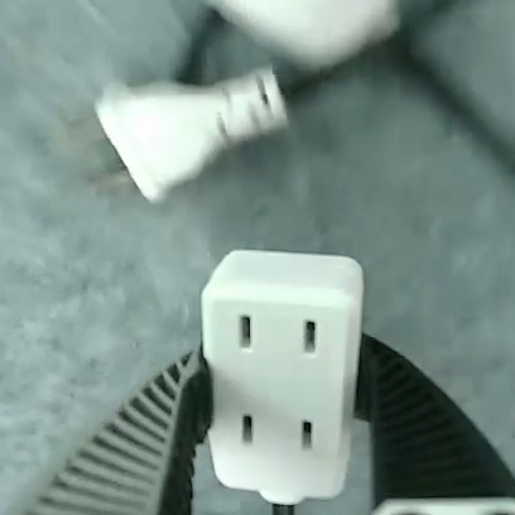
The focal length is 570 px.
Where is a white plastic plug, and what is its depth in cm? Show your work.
Pixel: (280, 312)
Edges: (212, 374), (354, 382)
Span in the image = √((354 − 212)² + (382 − 374)²) = 142 px
True span ≈ 2.9 cm
Depth = focal length × true span ÷ span in the image = 570 × 2.9 ÷ 142 = 11.6 cm
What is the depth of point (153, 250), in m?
0.153
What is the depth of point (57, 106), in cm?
14.3
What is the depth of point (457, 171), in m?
0.154
